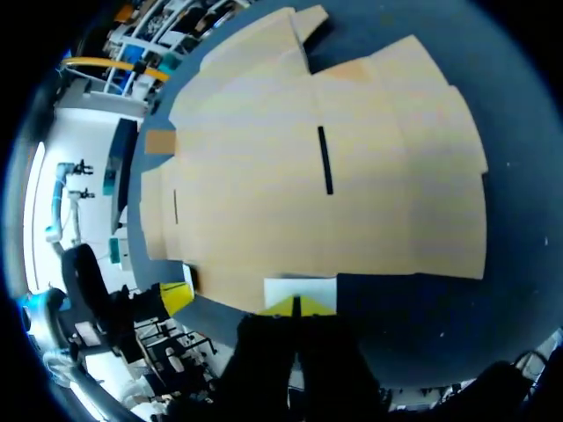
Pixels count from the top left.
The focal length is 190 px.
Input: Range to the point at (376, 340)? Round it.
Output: The camera sees the point at (376, 340) at a depth of 9 cm.
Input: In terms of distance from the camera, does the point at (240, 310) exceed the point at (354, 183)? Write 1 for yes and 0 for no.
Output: 1
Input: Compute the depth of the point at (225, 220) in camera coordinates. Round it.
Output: From where the picture was taken, the point at (225, 220) is about 15 cm away.
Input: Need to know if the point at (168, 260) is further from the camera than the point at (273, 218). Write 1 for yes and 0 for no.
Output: 1
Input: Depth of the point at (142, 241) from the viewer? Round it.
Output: The depth of the point at (142, 241) is 32 cm.
